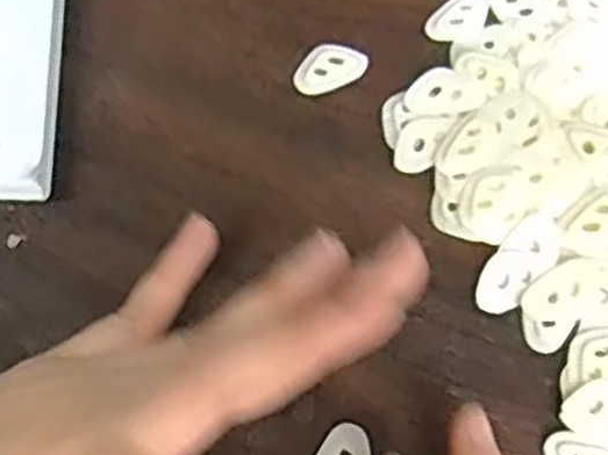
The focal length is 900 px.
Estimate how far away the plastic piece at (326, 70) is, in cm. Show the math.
Opposite edges: (293, 86), (365, 53)
Actual size ≈ 2.7 cm
Apparent size = sqrt((365 - 293)^2 + (86 - 53)^2) = 79 px
Depth = focal length * actual size / apparent size = 900 * 2.7 / 79 = 30.8 cm
